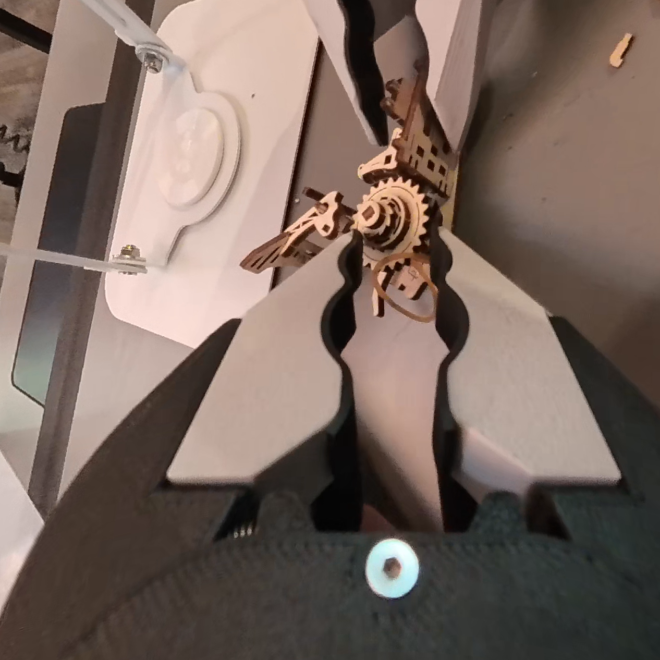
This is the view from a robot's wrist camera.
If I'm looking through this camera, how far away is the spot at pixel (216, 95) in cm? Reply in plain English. The scene depth at the spot at pixel (216, 95) is 26 cm.
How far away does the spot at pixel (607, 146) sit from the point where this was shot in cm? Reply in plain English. Measured from the camera, the spot at pixel (607, 146) is 13 cm away.
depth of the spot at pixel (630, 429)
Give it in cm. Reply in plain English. The z-distance from the camera to the spot at pixel (630, 429) is 6 cm.
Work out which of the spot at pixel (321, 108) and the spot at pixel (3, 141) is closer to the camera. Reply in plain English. Comparing the spot at pixel (321, 108) with the spot at pixel (3, 141), the nearer to the camera is the spot at pixel (321, 108).
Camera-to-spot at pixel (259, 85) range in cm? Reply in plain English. In this image, the depth of the spot at pixel (259, 85) is roughly 24 cm.
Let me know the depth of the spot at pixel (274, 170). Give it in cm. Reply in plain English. The spot at pixel (274, 170) lies at roughly 23 cm from the camera.
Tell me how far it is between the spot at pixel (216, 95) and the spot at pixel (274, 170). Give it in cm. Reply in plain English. A string stretched from the spot at pixel (216, 95) to the spot at pixel (274, 170) would measure 7 cm.
